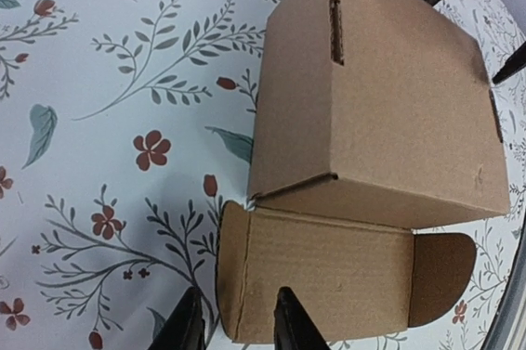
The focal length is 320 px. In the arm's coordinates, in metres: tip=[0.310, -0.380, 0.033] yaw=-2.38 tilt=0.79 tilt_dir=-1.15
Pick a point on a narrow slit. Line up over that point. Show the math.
Narrow slit: at (333, 2)
Going straight down, the gripper lands at: (216, 287)
Gap right in the image ≈ 0.024 m
Gap up in the image ≈ 0.101 m
Image right, in the arm's axes = (cos(yaw), sin(yaw)) = (cos(-2.38), sin(-2.38)) = (-0.724, -0.690)
Image up, in the arm's axes = (-sin(yaw), cos(yaw)) = (0.690, -0.724)
Move = gap right × image right + gap up × image up = 0.024 × (-0.724, -0.690) + 0.101 × (0.690, -0.724) = (0.052, -0.090) m
New position = tip + move = (0.310, -0.380) + (0.052, -0.090) = (0.362, -0.470) m
Length of the move = √(0.052² + (-0.090)²) = 0.104 m
Lined up to begin with (within 0.02 m)? 0.104 ≥ 0.02, so no
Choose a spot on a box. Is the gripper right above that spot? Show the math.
Box: at (378, 141)
Going straight down, the gripper lands at: (216, 287)
Gap right in the image ≈ 0.033 m
Gap up in the image ≈ 0.049 m
Image right, in the arm's axes = (cos(yaw), sin(yaw)) = (cos(-2.38), sin(-2.38)) = (-0.724, -0.690)
Image up, in the arm's axes = (-sin(yaw), cos(yaw)) = (0.690, -0.724)
Move = gap right × image right + gap up × image up = 0.033 × (-0.724, -0.690) + 0.049 × (0.690, -0.724) = (0.010, -0.058) m
New position = tip + move = (0.310, -0.380) + (0.010, -0.058) = (0.320, -0.438) m
Length of the move = √(0.010² + (-0.058)²) = 0.059 m
Lined up (within 0.02 m)? 0.059 ≥ 0.02, so no
